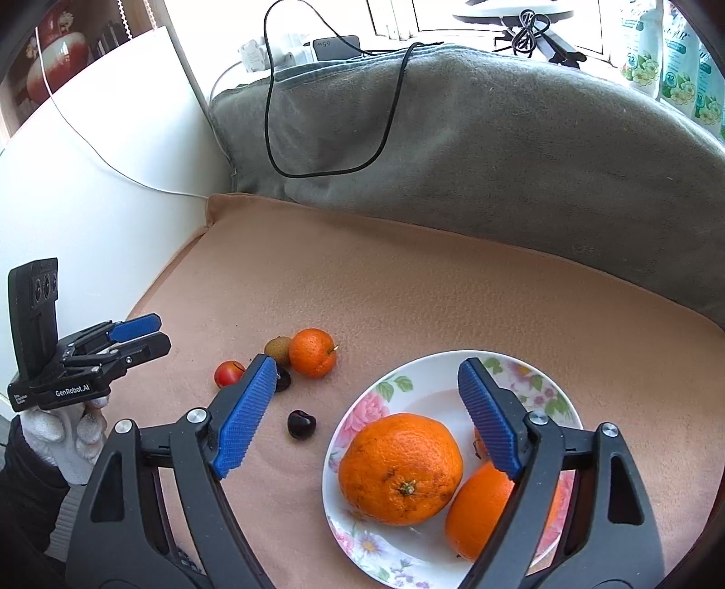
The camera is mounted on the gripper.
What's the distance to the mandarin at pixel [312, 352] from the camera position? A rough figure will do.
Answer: ~21 cm
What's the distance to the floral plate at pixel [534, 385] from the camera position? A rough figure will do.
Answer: ~16 cm
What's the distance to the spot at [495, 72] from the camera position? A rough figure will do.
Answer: ~14 cm
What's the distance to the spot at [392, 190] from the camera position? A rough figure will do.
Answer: ~26 cm
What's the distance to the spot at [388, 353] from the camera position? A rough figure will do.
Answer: ~23 cm
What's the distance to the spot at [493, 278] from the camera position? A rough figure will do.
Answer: ~25 cm
